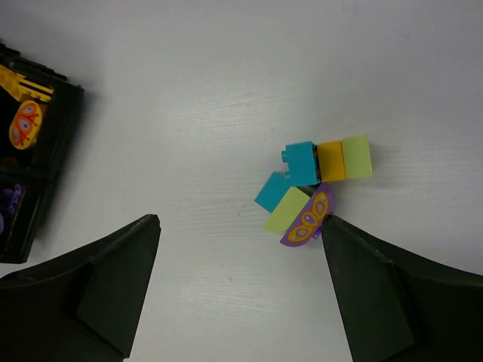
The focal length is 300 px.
- If the lime green brick at x=356, y=151 tows the small teal plastic brick at x=275, y=188 behind it, which way is the pair heading in the image, left or right?
[A] left
[B] right
- B
- If you rotated the image a half turn, which side of the small teal plastic brick at x=275, y=188 would the lime green brick at x=356, y=151 be on, left or right?
[A] left
[B] right
- A
